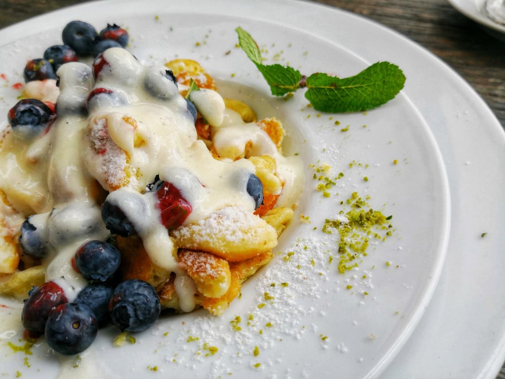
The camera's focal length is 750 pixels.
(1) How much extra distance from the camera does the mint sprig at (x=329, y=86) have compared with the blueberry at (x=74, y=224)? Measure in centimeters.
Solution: 4.5
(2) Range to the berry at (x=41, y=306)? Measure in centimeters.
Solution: 19.3
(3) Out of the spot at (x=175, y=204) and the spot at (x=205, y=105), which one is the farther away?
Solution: spot at (x=205, y=105)
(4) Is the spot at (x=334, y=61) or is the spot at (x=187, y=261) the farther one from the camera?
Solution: spot at (x=334, y=61)
